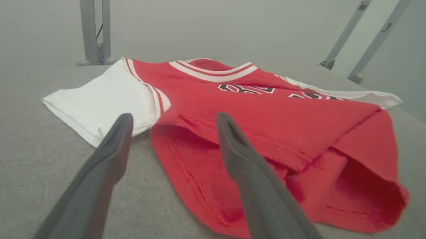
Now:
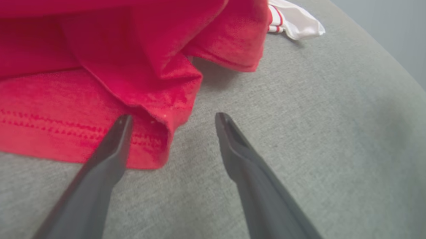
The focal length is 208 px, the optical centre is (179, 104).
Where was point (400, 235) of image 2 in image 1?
out of view
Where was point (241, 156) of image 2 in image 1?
on the gripper
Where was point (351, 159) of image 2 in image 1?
out of view
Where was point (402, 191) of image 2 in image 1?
out of view
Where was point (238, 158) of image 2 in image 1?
on the gripper
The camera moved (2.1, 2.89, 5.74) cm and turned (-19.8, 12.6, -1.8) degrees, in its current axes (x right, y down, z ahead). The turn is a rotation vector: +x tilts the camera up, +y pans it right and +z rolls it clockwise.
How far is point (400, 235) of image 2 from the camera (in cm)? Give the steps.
Match in image 1: out of view, so can't triangulate
Estimated depth ≈ 13.6 cm
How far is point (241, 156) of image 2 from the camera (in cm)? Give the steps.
Match in image 1: it moves with the camera, so can't triangulate
Estimated depth ≈ 7.7 cm
